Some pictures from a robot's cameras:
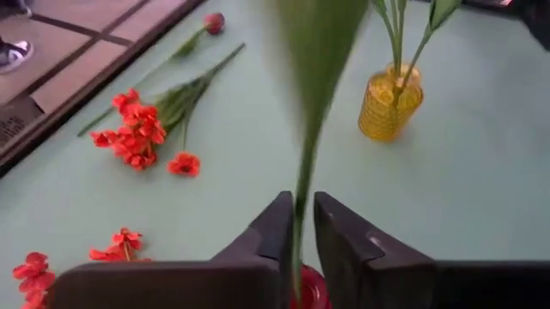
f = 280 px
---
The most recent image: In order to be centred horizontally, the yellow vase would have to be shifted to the left.
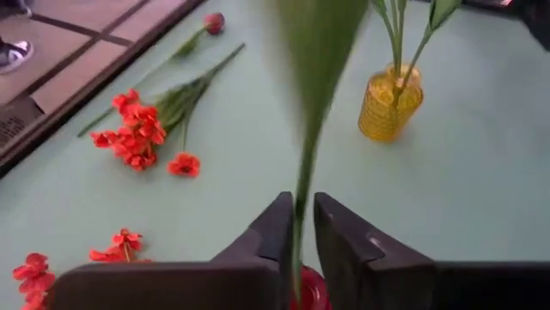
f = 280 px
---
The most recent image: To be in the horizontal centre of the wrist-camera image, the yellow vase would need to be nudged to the left.
